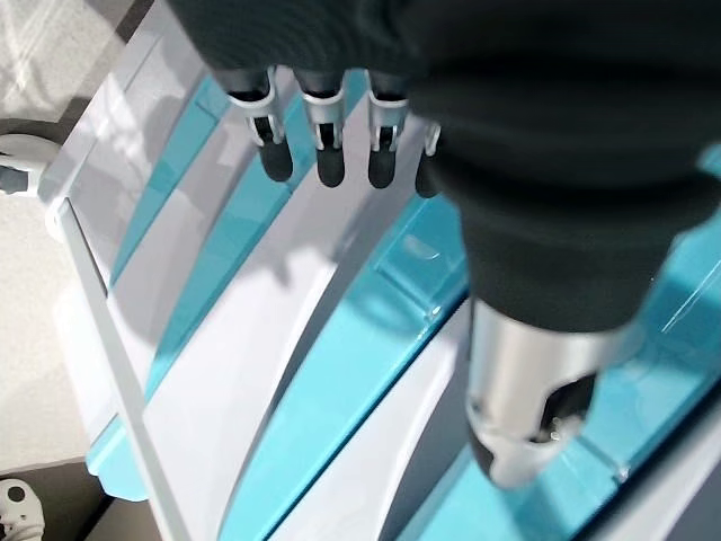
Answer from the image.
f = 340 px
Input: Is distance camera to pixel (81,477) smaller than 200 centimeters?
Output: Yep
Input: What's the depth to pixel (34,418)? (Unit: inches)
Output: 28.3 inches
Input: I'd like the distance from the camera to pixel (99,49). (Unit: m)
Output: 0.482 meters
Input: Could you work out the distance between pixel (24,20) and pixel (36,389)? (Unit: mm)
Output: 624 millimeters
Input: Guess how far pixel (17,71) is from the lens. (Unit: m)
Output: 0.445 meters
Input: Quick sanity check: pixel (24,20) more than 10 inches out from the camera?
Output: Yep
